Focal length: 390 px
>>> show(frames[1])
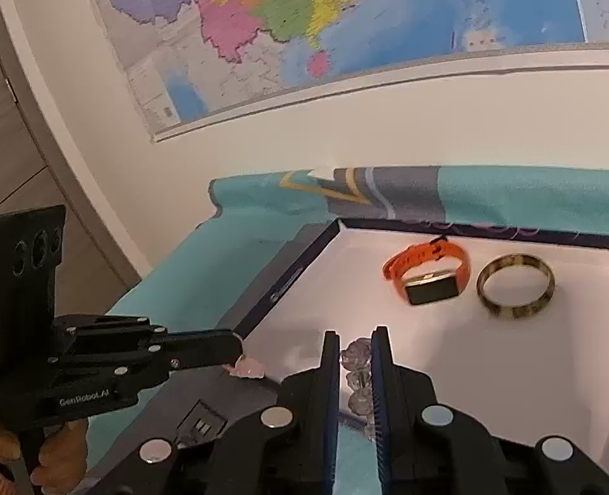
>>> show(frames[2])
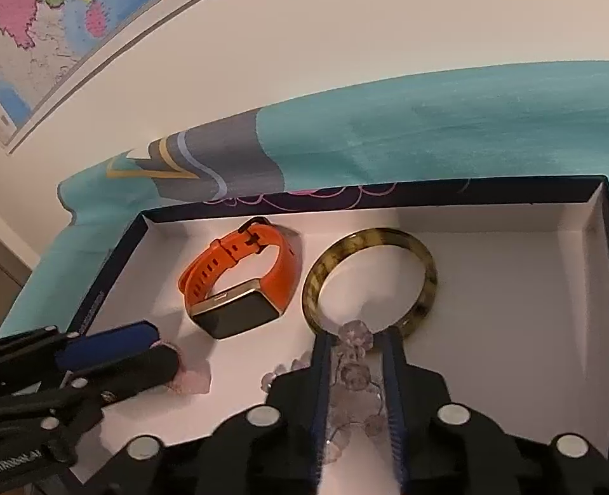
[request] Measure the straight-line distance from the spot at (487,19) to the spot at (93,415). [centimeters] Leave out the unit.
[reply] 25.3
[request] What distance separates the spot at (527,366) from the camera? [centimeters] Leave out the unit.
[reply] 11.7
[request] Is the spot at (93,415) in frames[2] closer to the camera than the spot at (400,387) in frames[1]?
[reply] No
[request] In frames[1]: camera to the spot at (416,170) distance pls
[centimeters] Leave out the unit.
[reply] 39.4
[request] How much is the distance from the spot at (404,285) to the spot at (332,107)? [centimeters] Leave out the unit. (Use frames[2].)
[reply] 12.4
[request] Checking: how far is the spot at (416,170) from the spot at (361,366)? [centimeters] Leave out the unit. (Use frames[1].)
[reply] 30.3
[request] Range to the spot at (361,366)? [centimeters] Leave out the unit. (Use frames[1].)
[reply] 13.5
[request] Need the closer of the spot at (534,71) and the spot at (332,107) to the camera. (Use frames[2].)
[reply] spot at (534,71)
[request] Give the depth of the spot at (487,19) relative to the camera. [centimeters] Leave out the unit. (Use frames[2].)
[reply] 15.7
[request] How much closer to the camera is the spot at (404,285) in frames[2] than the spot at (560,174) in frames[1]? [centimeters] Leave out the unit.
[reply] 12.2
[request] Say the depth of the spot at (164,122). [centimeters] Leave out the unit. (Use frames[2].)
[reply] 33.1
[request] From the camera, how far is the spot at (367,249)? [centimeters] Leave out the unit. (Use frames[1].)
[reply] 38.7
